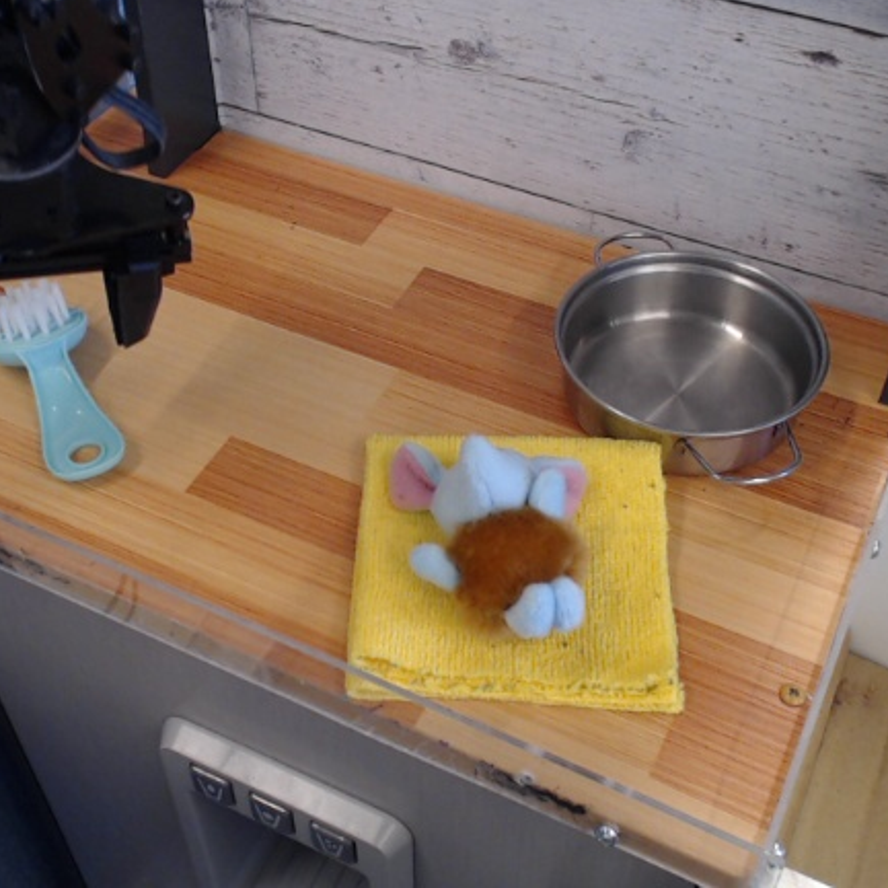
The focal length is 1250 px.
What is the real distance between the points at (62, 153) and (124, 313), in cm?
8.7
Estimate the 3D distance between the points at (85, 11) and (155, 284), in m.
0.117
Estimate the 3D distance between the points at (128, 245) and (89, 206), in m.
0.019
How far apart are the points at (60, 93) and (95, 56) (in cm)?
1.6
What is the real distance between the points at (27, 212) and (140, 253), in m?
0.044
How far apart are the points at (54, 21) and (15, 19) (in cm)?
0.9
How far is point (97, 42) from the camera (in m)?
0.329
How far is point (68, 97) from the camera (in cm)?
32.9
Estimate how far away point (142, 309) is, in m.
0.426
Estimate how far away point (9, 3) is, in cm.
29.0
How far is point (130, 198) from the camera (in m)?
0.400
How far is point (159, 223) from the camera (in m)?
0.398
